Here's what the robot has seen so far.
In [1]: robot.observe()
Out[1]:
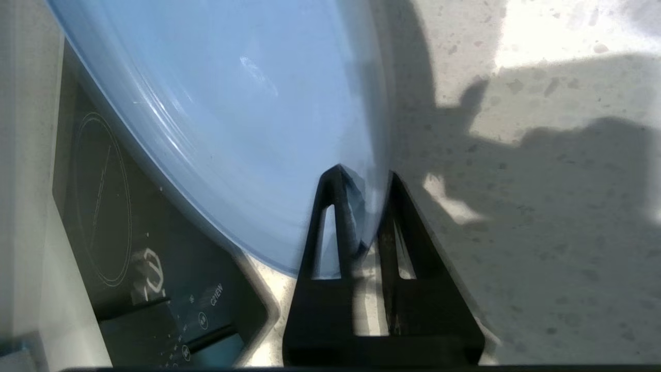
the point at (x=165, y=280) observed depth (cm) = 26.6
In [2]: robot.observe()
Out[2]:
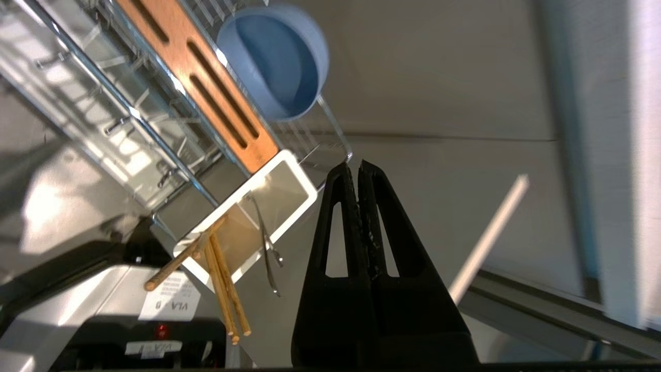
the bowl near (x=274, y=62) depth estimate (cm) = 36.7
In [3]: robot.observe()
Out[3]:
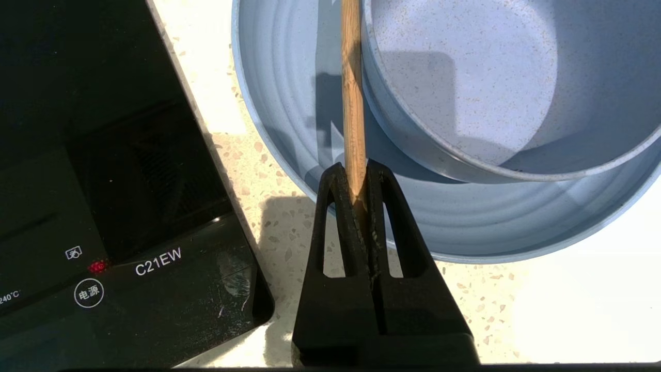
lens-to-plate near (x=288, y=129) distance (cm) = 14.9
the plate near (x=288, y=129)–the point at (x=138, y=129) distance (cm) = 7.0
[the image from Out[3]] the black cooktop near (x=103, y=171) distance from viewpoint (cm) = 15.0
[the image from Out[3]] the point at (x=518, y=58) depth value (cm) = 16.2
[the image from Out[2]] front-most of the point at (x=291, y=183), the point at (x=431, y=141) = point at (x=291, y=183)
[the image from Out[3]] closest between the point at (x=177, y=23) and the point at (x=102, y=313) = point at (x=102, y=313)
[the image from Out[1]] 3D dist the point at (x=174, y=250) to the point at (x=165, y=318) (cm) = 6.6
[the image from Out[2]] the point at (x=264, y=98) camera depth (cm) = 38.0
